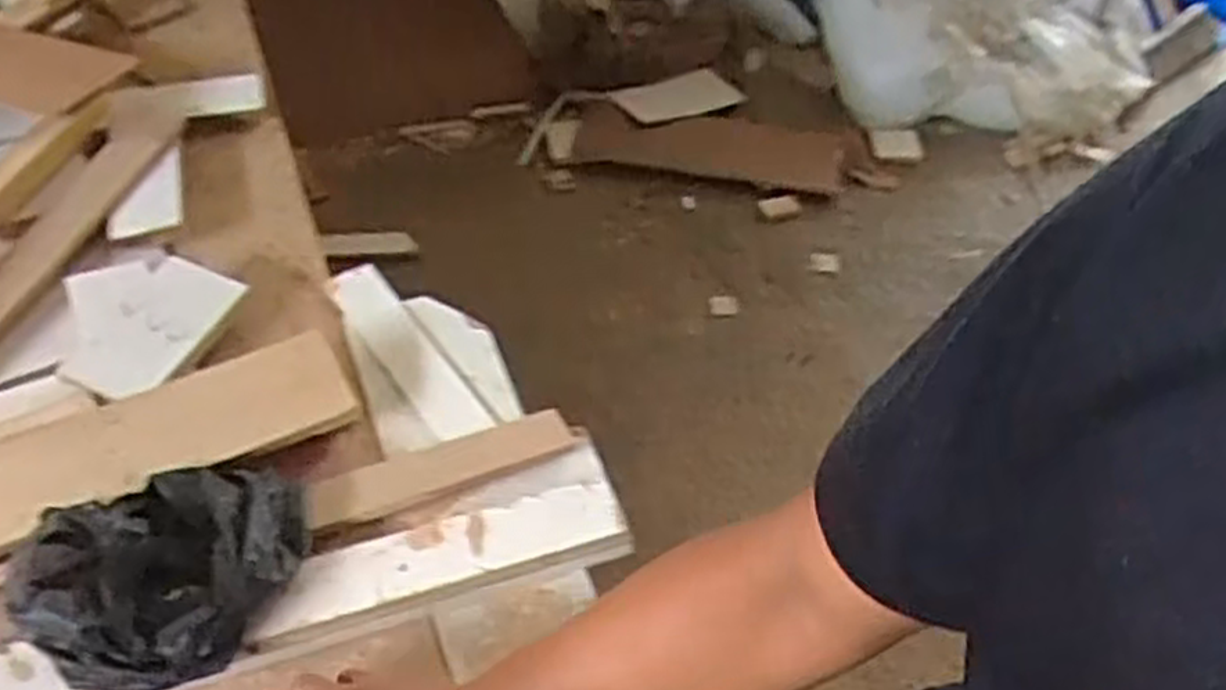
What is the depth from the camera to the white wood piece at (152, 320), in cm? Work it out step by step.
Edge pixels: (66, 336), (248, 289)
Real size parallel to the image plane ≈ 15.7 cm
Size in the image = √((248 - 66)² + (336 - 289)²) = 188 px
Focal length ≈ 1080 px
Depth = focal length × real size / size in the image = 1080 × 15.7 / 188 = 90.2 cm
